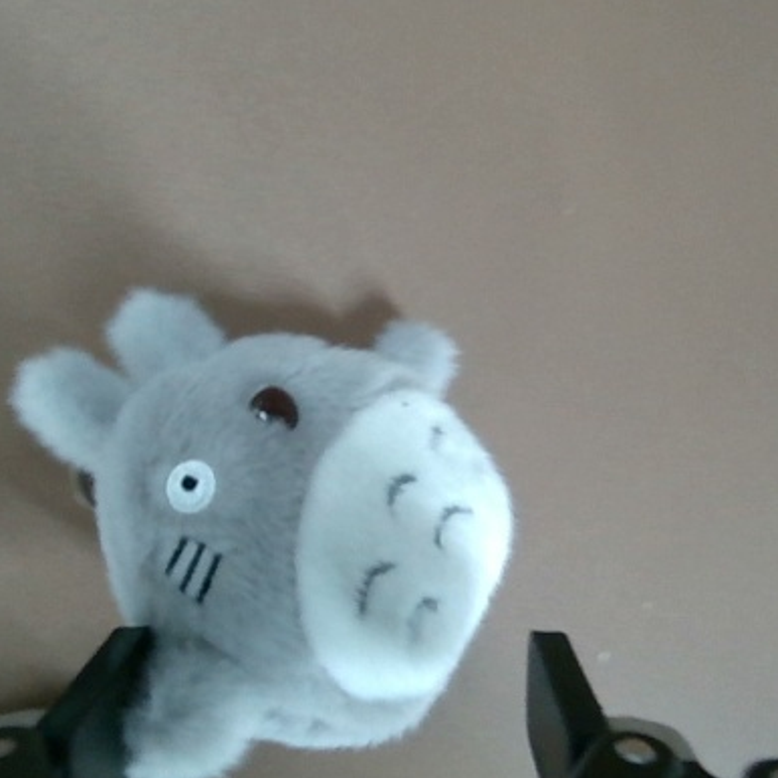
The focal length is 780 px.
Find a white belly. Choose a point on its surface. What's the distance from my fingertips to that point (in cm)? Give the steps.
Where the fingertips would meet: pixel (340, 686), depth ~ 16.4 cm
White belly: pixel (408, 549), depth ~ 14.3 cm
Ahead = object depth - fingertip depth = 14.3 - 16.4 = -2.1 cm
Right of the fingertips ~ 1.4 cm
Down from the fingertips ~ -3.3 cm
Total distance = sqrt(ahead**2 + right**2 + down**2) = sqrt((-2.1)**2 + 1.4**2 + (-3.3)**2) = 4.2 cm
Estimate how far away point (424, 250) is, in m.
0.205
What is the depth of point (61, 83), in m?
0.162
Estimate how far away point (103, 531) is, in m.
0.152
